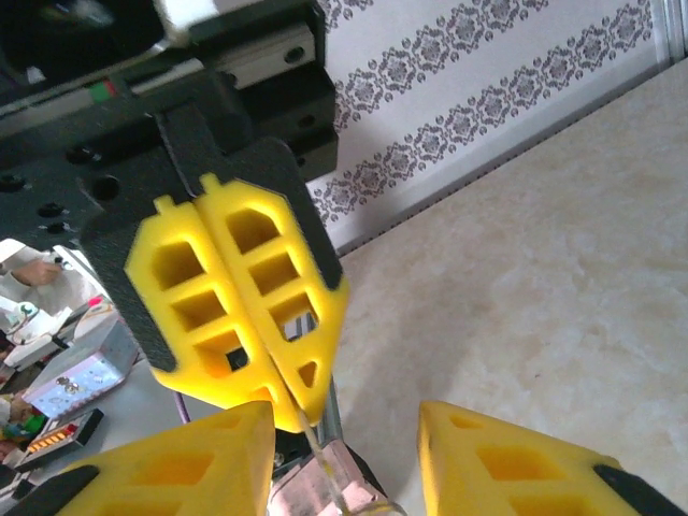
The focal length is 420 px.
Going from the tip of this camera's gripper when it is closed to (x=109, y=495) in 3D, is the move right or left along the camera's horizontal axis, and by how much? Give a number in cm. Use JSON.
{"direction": "left", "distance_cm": 3.3}

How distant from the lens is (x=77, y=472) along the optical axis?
6.2 centimetres

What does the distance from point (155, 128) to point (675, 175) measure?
22.25 inches

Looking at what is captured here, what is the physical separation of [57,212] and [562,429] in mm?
361

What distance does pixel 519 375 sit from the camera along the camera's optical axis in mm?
384

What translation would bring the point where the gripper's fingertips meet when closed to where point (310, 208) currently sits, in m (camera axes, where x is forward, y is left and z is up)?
(0.008, 0.009, 0.048)

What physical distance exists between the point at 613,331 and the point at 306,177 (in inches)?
13.44

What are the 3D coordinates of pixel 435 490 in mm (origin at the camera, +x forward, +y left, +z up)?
(79, -17, -43)

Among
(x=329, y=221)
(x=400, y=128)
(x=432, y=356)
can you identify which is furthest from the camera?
(x=329, y=221)

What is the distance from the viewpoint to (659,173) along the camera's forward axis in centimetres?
48.9

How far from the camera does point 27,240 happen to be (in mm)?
115

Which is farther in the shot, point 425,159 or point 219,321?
point 425,159

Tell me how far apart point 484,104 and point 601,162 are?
0.735 feet

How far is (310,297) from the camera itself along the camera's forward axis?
0.339 ft

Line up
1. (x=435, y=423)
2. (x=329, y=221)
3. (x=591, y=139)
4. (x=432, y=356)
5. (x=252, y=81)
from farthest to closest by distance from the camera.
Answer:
(x=329, y=221) > (x=591, y=139) > (x=432, y=356) > (x=252, y=81) > (x=435, y=423)

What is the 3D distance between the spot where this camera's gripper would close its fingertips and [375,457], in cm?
33.7

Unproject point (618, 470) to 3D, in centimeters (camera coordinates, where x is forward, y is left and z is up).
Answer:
(6.4, -4.2, -3.2)

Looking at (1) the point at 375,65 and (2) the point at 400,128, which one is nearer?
(1) the point at 375,65

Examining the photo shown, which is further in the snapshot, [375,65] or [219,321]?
[375,65]

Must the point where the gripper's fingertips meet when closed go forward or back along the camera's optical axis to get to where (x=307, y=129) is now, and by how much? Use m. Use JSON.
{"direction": "forward", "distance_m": 0.045}

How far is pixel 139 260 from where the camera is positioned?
9.5 centimetres

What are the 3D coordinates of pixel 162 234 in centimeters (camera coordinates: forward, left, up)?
(9.5, 4.1, 0.6)

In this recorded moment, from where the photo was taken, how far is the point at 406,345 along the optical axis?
1.597ft

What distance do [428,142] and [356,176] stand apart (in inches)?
5.35

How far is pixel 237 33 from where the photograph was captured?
0.347 ft

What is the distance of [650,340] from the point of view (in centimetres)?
34.7

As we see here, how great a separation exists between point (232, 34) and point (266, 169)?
3.8cm
